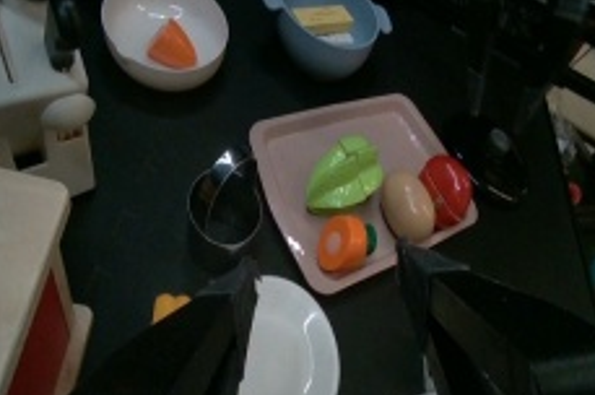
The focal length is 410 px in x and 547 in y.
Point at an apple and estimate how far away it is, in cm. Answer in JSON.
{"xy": [448, 188], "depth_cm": 43.1}
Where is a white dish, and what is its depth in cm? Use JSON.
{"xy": [294, 380], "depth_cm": 31.5}
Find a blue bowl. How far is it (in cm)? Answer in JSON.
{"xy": [326, 58], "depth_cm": 47.5}
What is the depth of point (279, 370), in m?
0.315
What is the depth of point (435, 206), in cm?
43.3
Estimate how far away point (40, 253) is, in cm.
19.7
